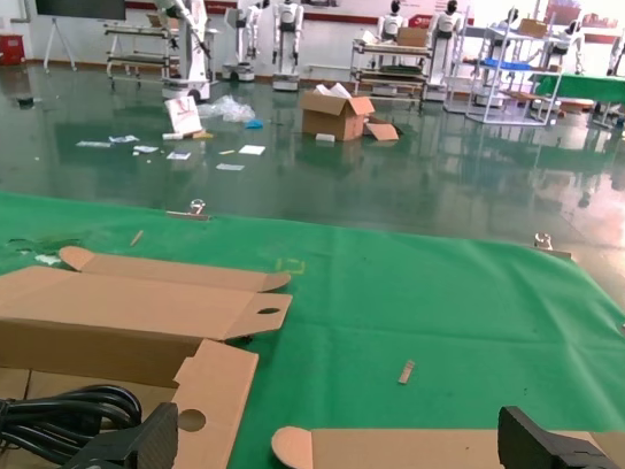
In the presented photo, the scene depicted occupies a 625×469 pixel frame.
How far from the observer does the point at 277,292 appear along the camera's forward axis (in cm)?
56.4

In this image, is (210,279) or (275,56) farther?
(275,56)

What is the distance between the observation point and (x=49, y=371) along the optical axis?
412mm

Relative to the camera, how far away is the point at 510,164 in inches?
152.63

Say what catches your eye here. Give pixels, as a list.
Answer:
- cable (33, 412)

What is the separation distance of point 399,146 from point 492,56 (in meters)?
1.940

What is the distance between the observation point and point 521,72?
5028mm

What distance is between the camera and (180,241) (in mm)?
673

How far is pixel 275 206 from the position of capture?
9.133 ft

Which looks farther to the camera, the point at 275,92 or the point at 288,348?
the point at 275,92

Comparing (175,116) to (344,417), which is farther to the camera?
(175,116)

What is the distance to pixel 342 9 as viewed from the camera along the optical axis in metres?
5.606

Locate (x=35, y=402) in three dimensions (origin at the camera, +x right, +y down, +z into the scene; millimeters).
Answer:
(-191, 116, 309)

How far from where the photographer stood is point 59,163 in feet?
10.318

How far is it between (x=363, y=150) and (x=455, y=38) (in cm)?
249.8

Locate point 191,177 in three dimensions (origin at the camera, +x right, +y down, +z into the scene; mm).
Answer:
(-839, -394, 3108)

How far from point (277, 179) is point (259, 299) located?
2.710 metres

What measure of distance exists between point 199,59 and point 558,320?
5297mm
